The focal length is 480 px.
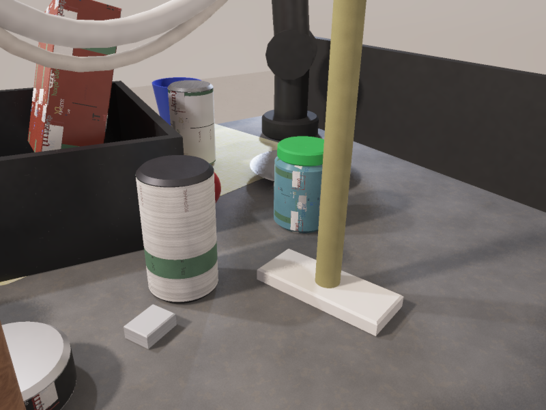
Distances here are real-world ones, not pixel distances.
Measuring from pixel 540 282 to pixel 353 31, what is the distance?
1.049 feet

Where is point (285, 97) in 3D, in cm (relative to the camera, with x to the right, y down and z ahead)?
(2.2, -18.9, 84.6)

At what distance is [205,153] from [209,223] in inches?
12.78

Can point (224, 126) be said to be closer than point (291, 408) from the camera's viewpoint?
No

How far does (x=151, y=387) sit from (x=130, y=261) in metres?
0.178

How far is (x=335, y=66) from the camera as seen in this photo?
0.356 m

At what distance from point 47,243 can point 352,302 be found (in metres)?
0.297

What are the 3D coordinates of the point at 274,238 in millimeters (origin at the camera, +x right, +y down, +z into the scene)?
(2, 38, 549)

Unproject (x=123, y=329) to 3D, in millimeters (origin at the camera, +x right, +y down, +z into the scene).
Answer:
(-121, 101, 392)

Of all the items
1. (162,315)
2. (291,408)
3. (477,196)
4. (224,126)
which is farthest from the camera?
(224,126)

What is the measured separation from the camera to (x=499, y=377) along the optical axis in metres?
0.365

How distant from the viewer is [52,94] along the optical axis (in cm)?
47.6

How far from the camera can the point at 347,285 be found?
44.3 centimetres

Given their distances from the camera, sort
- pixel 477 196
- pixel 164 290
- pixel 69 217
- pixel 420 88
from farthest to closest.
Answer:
pixel 420 88 > pixel 477 196 > pixel 69 217 > pixel 164 290

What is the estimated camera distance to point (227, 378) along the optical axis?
0.360 metres

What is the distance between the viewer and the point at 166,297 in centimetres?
43.4

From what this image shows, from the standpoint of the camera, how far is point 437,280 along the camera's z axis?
47.9 centimetres

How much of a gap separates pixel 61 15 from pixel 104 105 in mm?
92

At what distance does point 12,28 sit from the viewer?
0.172 meters

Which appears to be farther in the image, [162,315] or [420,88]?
[420,88]

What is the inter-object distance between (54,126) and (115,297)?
0.601ft

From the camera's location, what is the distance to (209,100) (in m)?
0.700
